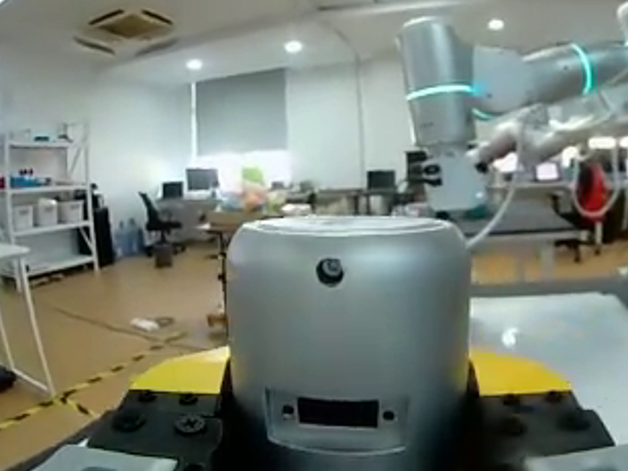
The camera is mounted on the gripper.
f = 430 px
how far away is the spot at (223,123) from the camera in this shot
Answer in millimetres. approximately 5465 mm
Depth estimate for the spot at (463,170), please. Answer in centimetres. approximately 57.7 cm
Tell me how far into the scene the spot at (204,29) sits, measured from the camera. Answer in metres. approximately 4.172 m
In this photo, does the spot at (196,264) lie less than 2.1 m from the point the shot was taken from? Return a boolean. false
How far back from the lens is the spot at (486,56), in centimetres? approximately 55.7 cm
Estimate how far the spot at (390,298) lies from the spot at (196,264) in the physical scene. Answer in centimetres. approximately 511.4 cm
